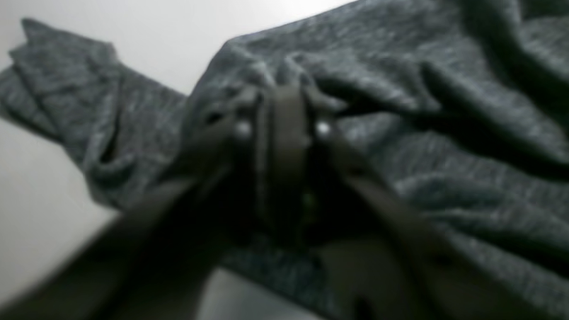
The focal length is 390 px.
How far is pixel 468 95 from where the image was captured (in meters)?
0.156

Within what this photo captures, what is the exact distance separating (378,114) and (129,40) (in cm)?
12.3

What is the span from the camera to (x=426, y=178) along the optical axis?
157 millimetres

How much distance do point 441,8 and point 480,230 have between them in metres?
0.097

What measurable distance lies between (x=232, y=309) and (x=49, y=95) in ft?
0.400

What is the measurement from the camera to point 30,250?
0.567 ft

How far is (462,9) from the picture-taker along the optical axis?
0.552 feet

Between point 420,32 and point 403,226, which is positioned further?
point 420,32

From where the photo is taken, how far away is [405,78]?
0.536 feet

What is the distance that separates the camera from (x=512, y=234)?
5.96 inches

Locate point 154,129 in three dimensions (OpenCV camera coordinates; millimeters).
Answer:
(-56, -13, 163)

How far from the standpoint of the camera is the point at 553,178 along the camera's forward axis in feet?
0.530

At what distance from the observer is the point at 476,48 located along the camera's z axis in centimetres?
16.8

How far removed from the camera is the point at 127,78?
0.167 m

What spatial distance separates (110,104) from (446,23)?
0.152 meters

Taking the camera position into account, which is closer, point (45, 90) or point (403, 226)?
point (403, 226)

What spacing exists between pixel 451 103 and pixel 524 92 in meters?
0.032

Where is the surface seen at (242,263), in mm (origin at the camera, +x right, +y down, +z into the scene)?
(-17, 42, 160)

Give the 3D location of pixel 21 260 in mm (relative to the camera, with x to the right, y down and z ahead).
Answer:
(-119, 45, 172)

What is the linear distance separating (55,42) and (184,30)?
0.196ft

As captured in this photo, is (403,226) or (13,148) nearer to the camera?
(403,226)
